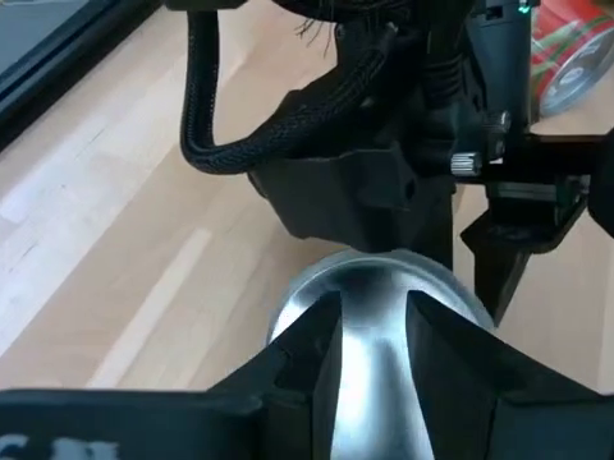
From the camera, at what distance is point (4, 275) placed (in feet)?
0.780

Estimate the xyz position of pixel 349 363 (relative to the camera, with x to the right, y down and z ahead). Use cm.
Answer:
(1.3, 4.0, 12.2)

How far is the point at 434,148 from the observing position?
10.0 cm

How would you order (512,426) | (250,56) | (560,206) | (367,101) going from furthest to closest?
(250,56) > (560,206) > (367,101) > (512,426)

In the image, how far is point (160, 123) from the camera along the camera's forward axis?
294 millimetres

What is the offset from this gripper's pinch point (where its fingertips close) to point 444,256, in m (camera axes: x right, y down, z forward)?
(0.049, -0.007, 0.087)

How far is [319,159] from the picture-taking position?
0.098 meters

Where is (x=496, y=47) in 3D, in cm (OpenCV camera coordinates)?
(5.9, -5.7, 12.5)

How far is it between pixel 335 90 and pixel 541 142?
78 mm

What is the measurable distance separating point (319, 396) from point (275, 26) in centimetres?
34.6

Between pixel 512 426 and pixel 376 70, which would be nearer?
pixel 512 426

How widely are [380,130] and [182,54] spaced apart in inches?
11.32

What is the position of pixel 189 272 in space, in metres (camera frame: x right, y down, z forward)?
(-0.065, 0.024, 0.236)

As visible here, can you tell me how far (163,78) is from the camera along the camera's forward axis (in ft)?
1.042

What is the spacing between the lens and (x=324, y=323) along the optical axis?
0.273ft

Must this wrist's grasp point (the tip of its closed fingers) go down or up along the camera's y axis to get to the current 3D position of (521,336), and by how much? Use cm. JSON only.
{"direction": "down", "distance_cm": 3.7}

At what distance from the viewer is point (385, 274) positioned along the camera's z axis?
0.125 m

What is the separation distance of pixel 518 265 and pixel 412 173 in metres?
0.087

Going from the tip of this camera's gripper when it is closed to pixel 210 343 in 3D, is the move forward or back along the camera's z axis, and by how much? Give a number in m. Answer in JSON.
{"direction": "forward", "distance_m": 0.107}

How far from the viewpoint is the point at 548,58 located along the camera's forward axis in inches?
10.23

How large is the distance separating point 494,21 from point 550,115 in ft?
0.681

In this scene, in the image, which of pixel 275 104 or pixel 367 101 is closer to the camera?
pixel 367 101

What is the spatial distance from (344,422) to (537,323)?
0.150 meters

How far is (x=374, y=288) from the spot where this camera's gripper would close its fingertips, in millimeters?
17

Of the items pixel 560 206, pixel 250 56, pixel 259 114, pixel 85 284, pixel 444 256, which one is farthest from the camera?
pixel 250 56

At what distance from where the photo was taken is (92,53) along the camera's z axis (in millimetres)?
325

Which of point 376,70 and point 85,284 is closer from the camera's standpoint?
point 376,70
